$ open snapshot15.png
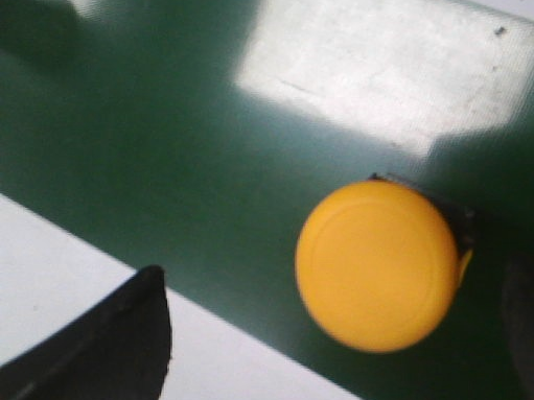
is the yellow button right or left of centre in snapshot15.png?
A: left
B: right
B

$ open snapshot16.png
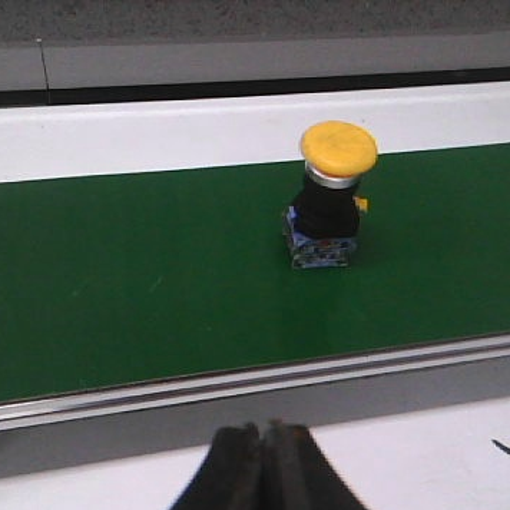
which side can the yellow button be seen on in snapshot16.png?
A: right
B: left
A

